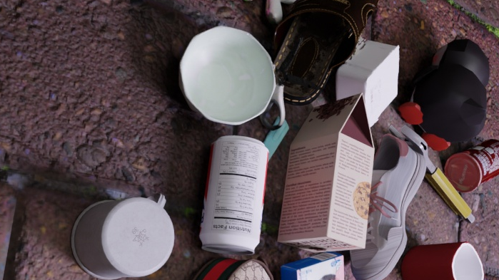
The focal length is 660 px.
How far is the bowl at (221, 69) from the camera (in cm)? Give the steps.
Opposite edges: (227, 26), (228, 125)
Real size ~ 11.9 cm
Apparent size = sqrt((228 - 227)**2 + (125 - 26)**2) = 99 px
Distance = focal length * real size / apparent size = 660 * 11.9 / 99 = 79.3 cm
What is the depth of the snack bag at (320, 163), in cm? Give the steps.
Opposite edges: (337, 100), (320, 252)
Real size ~ 20.6 cm
Apparent size = sqrt((337 - 320)**2 + (252 - 100)**2) = 153 px
Distance = focal length * real size / apparent size = 660 * 20.6 / 153 = 88.9 cm
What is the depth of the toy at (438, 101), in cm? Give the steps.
Opposite edges: (444, 46), (444, 150)
Real size ~ 17.6 cm
Apparent size = 150 - 46 = 104 px
Distance = focal length * real size / apparent size = 660 * 17.6 / 104 = 111.7 cm
